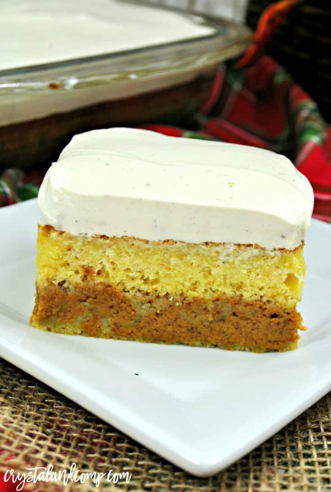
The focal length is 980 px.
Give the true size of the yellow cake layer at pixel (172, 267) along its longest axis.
7.6 cm.
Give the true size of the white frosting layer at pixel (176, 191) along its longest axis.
7.5 cm.
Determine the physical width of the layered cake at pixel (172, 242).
7.6 cm.
